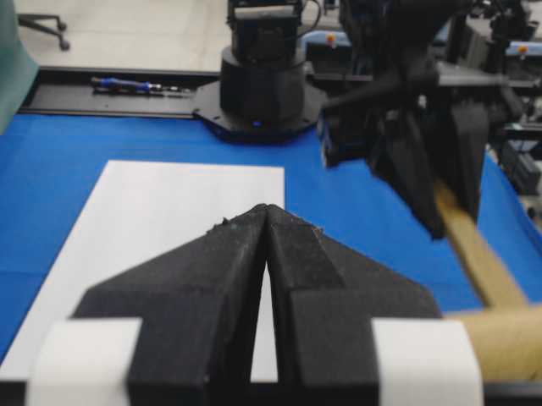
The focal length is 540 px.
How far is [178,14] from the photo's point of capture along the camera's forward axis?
3.79 metres

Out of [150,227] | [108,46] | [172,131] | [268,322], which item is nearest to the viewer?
[150,227]

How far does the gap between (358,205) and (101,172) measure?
31.8 cm

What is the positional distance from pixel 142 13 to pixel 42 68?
10.160 feet

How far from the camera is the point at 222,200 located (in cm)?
62.1

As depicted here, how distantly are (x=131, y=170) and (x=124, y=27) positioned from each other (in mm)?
3149

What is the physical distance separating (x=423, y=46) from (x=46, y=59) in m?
3.03

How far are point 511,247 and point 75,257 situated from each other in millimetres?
554

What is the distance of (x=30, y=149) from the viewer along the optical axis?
2.329 feet

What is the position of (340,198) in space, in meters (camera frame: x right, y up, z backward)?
(0.094, 0.002, -0.643)

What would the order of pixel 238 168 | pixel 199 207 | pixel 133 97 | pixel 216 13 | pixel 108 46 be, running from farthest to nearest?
pixel 216 13, pixel 108 46, pixel 133 97, pixel 238 168, pixel 199 207

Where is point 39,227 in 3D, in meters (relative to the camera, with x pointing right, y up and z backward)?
(-0.238, -0.029, -0.575)

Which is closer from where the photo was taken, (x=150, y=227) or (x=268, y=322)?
(x=150, y=227)

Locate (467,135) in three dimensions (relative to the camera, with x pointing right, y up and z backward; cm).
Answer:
(12.6, 4.0, -33.0)

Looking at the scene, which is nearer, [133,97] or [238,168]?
[238,168]

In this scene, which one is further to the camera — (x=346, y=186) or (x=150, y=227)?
(x=346, y=186)

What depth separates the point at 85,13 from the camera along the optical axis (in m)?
3.75

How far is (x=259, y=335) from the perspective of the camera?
45.3 centimetres

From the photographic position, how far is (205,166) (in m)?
0.68

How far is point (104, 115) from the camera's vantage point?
80.2cm

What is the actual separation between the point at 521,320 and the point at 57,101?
853 millimetres

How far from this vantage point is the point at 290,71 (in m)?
0.73

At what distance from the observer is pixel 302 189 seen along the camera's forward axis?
657 millimetres
